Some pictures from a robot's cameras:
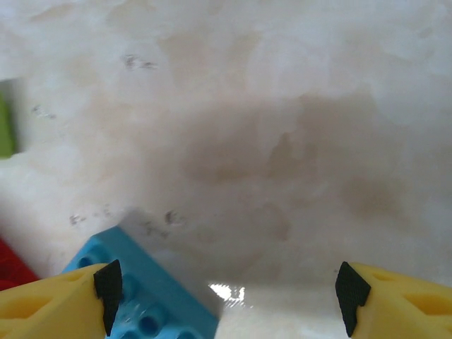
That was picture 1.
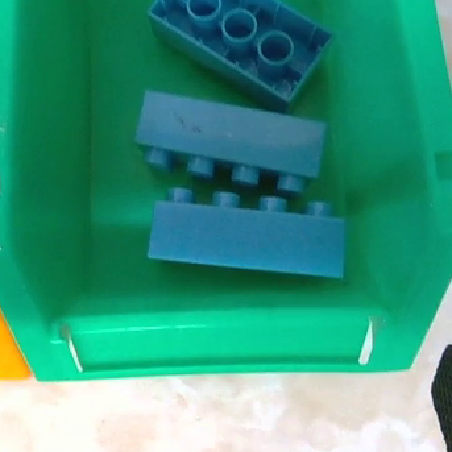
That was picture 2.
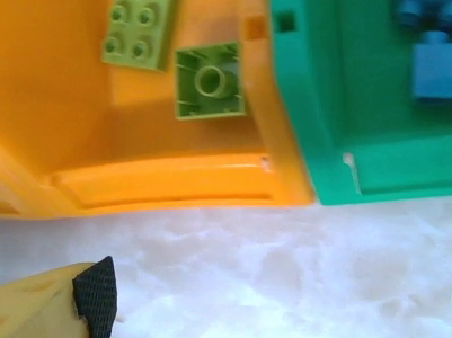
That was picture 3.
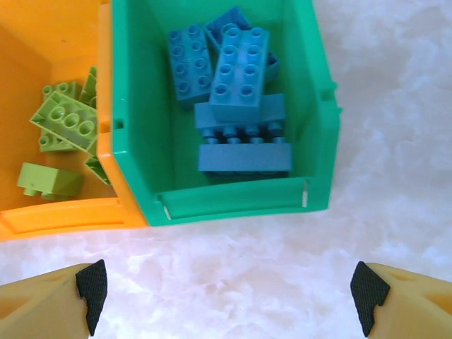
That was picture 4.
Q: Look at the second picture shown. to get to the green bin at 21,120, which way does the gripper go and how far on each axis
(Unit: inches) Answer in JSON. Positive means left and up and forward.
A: {"left_in": 1.8, "up_in": 1.0, "forward_in": 2.5}
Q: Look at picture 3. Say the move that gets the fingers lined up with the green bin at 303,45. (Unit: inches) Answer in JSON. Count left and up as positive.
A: {"left_in": -0.2, "up_in": 1.4}
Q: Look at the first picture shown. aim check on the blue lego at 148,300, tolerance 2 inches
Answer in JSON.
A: {"result": true}
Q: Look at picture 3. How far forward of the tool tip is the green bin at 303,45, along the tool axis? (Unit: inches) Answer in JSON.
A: {"result_in": 2.1}
